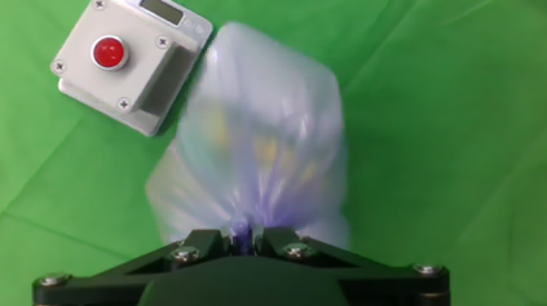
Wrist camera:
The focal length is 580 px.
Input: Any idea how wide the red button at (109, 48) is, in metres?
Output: 0.025 metres.
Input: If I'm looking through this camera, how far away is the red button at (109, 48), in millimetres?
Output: 460 millimetres.
